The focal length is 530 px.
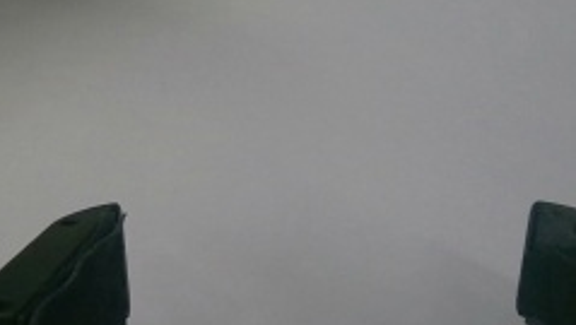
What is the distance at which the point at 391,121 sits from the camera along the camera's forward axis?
191 mm

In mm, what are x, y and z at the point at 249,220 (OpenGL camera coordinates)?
(-12, -18, -163)

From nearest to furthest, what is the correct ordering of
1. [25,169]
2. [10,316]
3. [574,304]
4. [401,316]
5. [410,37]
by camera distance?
[10,316], [574,304], [401,316], [25,169], [410,37]

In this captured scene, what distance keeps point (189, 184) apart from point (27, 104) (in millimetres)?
86

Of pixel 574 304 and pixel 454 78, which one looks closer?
pixel 574 304

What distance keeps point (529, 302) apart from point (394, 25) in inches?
6.47

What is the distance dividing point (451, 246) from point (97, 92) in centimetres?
14.8

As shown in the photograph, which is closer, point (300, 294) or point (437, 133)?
point (300, 294)

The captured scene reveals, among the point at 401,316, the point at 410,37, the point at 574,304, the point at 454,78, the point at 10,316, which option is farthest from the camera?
the point at 410,37

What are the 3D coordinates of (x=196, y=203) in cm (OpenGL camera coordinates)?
(-3.0, -1.3, -16.9)

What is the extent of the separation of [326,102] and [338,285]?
79mm

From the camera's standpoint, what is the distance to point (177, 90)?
0.692 feet

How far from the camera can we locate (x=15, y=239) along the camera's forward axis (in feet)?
0.532

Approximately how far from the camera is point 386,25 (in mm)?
234

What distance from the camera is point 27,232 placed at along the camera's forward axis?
164 mm

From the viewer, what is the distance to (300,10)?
0.809 feet

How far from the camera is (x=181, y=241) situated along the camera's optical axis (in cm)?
15.8

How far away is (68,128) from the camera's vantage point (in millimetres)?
198

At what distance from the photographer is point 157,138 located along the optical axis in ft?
0.627

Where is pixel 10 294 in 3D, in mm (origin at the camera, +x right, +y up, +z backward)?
(-35, -17, -64)

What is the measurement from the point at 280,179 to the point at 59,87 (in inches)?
4.24

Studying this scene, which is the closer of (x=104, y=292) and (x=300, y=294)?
(x=104, y=292)

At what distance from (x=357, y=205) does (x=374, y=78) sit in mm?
65
